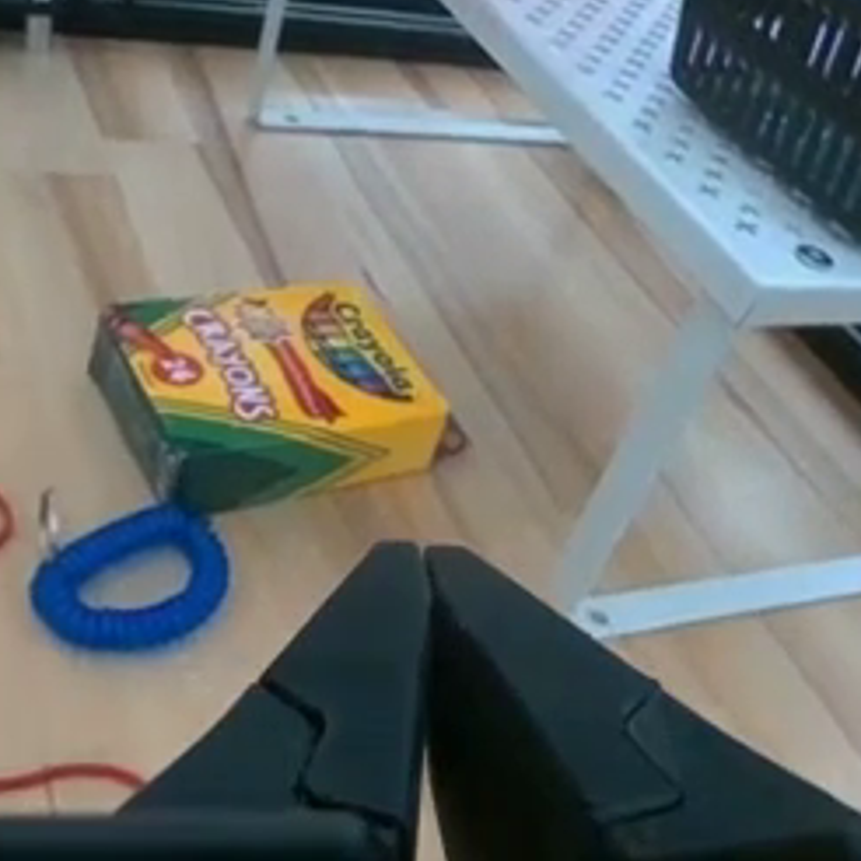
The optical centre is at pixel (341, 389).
Input: Determine the vector, in millimetres, from the camera's origin to the blue coil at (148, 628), with components along x right, y down, z forward.
Output: [-50, 61, 304]
